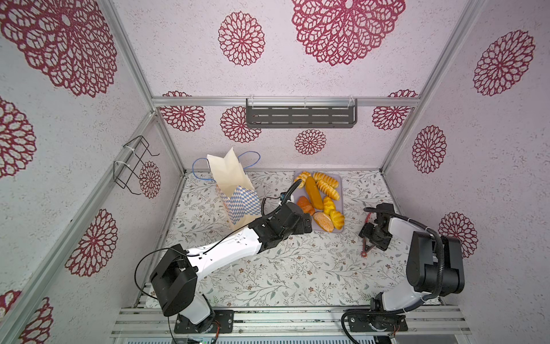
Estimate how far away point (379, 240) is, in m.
0.831
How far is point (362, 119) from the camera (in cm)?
105.0
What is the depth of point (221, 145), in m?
1.149
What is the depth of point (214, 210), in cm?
106.5
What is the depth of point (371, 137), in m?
1.127
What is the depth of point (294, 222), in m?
0.618
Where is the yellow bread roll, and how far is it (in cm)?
(338, 220), 96.6 cm
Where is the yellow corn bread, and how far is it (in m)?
(328, 206), 1.035 m
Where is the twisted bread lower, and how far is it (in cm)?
(331, 192), 106.4 cm
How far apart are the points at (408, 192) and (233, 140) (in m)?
0.946
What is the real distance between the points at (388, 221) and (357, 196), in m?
0.438
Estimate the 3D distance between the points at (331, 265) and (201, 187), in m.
0.768
